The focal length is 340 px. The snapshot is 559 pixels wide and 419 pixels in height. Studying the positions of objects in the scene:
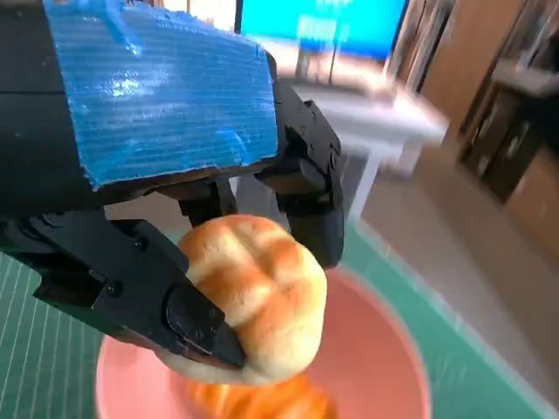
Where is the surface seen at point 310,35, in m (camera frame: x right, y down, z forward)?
(0.096, -0.528, 1.018)

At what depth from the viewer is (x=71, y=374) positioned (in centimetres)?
25.8

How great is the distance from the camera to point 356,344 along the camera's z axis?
25.8 cm

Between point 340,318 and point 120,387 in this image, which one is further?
point 340,318

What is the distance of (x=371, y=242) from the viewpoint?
0.486 m

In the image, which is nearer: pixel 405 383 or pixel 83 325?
pixel 405 383

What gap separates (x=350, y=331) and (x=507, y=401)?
177 millimetres

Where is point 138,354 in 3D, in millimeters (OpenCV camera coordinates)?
(-80, 82, 195)

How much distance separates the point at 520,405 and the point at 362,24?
1.055m

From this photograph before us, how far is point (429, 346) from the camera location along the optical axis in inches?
13.69

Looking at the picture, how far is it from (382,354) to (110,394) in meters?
0.173

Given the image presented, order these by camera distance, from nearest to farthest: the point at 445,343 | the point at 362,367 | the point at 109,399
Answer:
the point at 109,399 → the point at 362,367 → the point at 445,343

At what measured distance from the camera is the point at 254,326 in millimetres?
104

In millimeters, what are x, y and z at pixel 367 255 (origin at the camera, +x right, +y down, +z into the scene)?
(119, 58, 457)

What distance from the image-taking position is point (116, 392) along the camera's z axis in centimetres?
16.7

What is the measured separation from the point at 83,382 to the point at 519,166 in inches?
104.37

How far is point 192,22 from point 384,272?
0.415 metres

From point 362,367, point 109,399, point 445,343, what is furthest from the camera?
point 445,343

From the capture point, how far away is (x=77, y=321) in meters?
0.297

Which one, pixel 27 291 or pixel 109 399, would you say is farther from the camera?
pixel 27 291

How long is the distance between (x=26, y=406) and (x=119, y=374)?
121 mm

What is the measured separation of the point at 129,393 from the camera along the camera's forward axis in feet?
0.577

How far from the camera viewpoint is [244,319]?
0.104m
